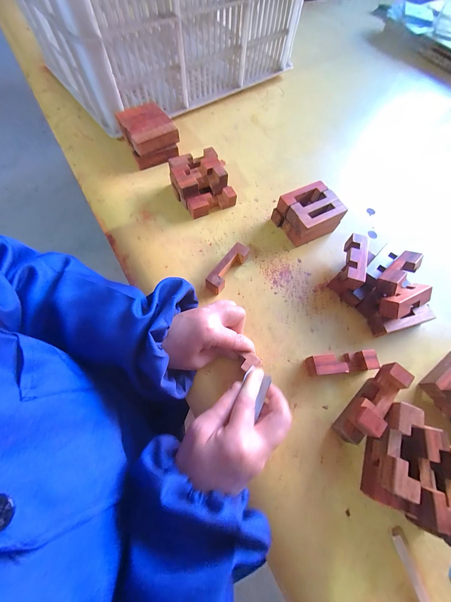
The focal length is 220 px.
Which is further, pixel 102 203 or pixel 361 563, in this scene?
pixel 102 203

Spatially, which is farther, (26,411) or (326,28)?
(326,28)

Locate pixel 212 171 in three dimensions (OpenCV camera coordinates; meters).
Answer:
(-0.020, -0.197, 0.339)

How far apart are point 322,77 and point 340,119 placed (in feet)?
0.472

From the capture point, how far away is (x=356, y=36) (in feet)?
2.045

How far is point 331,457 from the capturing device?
0.236 metres

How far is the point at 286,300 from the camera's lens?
12.12 inches

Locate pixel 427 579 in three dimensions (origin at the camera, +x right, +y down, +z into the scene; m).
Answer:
(0.182, 0.250, 0.201)

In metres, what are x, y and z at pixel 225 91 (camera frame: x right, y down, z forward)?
(0.000, -0.441, 0.470)

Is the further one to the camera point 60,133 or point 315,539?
point 60,133

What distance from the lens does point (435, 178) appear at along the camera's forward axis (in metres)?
0.577

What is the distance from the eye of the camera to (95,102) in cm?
39.9

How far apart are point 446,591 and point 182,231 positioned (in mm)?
471

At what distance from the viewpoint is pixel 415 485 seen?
193mm

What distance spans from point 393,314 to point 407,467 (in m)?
0.154

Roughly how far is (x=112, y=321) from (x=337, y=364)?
0.243 meters

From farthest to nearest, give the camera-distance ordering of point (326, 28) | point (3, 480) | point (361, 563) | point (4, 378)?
point (326, 28) → point (361, 563) → point (4, 378) → point (3, 480)

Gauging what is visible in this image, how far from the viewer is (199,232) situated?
0.345 meters

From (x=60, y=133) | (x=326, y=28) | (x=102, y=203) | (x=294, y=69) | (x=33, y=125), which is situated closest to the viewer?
(x=102, y=203)

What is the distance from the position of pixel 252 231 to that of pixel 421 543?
394 millimetres

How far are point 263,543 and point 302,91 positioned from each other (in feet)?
2.393

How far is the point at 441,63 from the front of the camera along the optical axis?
56.9 cm

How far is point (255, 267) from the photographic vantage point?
327 millimetres
